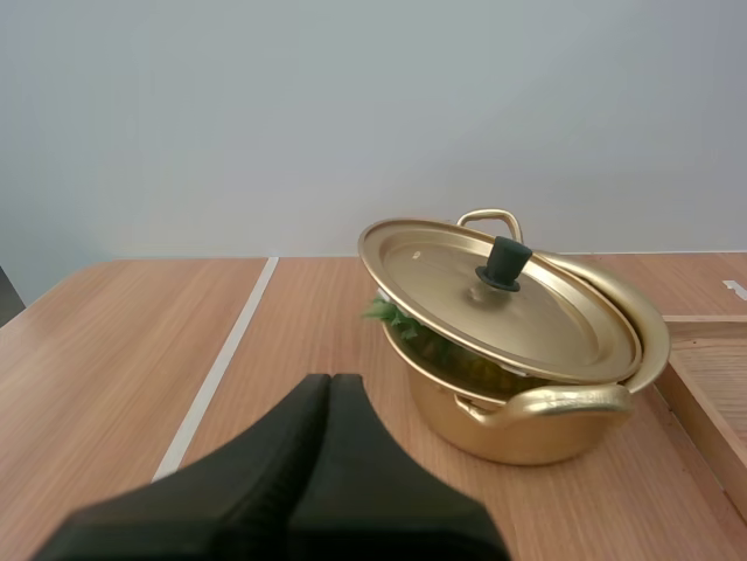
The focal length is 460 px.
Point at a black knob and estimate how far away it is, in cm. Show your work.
Location: (509, 256)
Edge pixels: (495, 286), (511, 240)
Apparent span = √((511 − 495)² + (286 − 240)²) = 49 px
Real span ≈ 2.8 cm
Distance from the camera = focal length × real span ÷ apparent span = 460 × 2.8 ÷ 49 = 26.3 cm
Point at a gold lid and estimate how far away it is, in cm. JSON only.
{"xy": [553, 330], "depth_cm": 25.0}
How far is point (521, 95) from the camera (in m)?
0.397
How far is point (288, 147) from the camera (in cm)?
43.4
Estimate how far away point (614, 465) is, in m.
0.261
